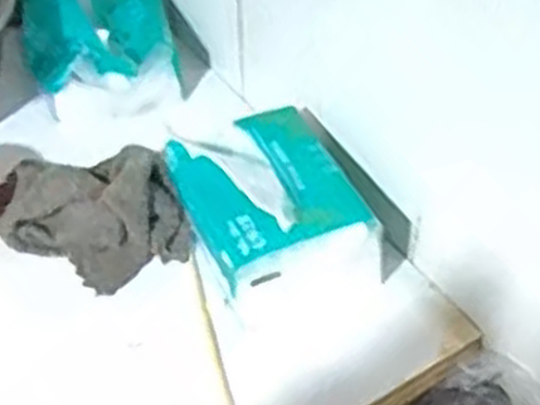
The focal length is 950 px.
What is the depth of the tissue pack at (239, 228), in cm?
58.8
